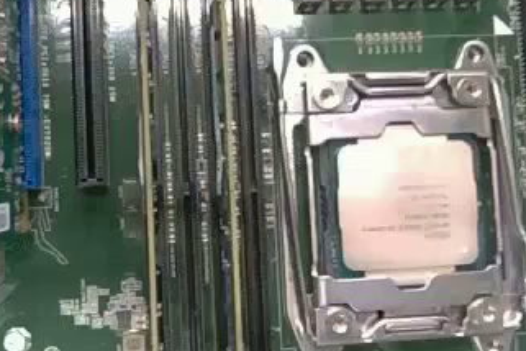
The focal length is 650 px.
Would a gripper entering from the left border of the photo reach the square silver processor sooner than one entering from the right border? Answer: no
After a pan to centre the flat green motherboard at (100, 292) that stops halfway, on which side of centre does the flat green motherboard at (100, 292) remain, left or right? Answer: left
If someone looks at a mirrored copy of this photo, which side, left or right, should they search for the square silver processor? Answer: left
